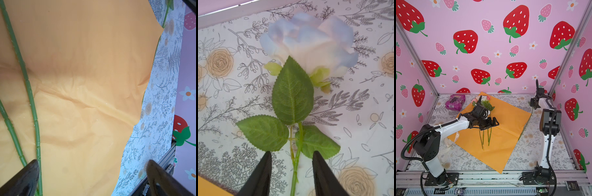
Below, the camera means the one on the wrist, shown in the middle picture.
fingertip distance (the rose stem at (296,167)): 4.6 centimeters
